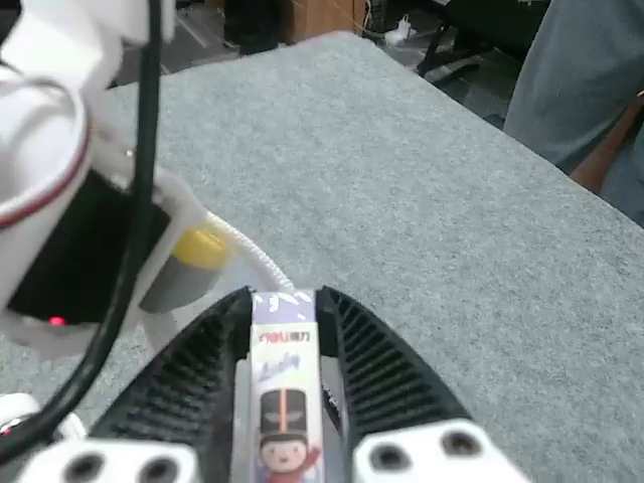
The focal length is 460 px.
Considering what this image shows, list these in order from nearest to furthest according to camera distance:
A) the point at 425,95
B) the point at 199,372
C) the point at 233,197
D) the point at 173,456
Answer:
the point at 173,456 → the point at 199,372 → the point at 233,197 → the point at 425,95

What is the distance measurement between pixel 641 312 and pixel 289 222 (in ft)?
1.030

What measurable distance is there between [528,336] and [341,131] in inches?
11.78

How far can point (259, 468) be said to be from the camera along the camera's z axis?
0.354ft

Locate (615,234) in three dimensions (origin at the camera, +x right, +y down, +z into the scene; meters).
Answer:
(0.290, -0.001, 0.445)

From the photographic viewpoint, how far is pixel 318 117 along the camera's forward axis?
551mm

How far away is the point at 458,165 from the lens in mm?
503

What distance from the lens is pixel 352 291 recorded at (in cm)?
38.5

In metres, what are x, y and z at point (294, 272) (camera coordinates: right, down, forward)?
(-0.019, 0.031, 0.395)

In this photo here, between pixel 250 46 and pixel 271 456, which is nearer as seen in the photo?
pixel 271 456

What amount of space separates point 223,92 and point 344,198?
0.770ft

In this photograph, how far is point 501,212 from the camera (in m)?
0.458

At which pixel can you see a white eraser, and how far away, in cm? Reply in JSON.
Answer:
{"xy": [284, 392], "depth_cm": 11.6}

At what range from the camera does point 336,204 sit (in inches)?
17.86

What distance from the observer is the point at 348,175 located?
0.484 metres

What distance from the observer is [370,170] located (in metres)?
0.491

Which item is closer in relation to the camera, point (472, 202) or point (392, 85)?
point (472, 202)

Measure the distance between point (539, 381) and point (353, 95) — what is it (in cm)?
39.9
